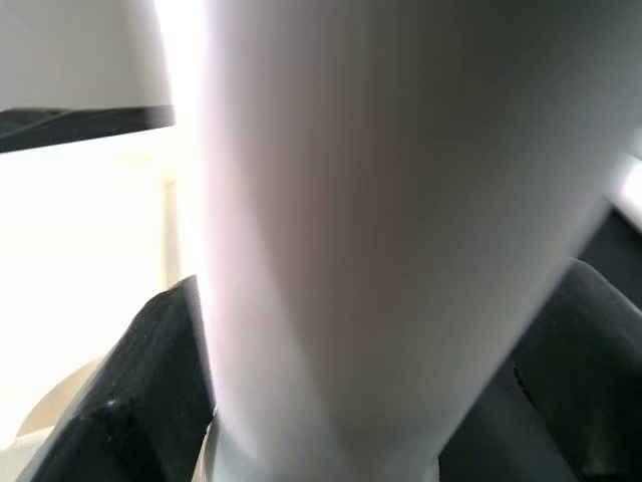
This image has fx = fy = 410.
> closer to camera: the point at x=238, y=456 or the point at x=460, y=194?
Between the point at x=238, y=456 and the point at x=460, y=194, the one more in the foreground is the point at x=460, y=194.
> Estimate the real-world distance between the point at x=460, y=194 and the point at x=197, y=392.
The estimated distance from the point at x=197, y=392 to the point at x=460, y=194 is 51 millimetres.
> What's the camera's distance to the point at x=197, y=392?
The distance from the camera to the point at x=197, y=392 comes out to 66 millimetres.
> For this image, determine the depth of the point at x=169, y=349.
Seen from the camera, the point at x=169, y=349 lies at a depth of 63 millimetres.
> Looking at this photo, what's the depth of the point at x=625, y=327?
In camera coordinates, the point at x=625, y=327 has a depth of 60 millimetres.
> Can you tell how far the point at x=154, y=367 is from the camera?
The range from the camera to the point at x=154, y=367 is 60 millimetres.
> How far from the camera would you say the point at x=187, y=422 is?
The camera is separated from the point at x=187, y=422 by 64 millimetres.
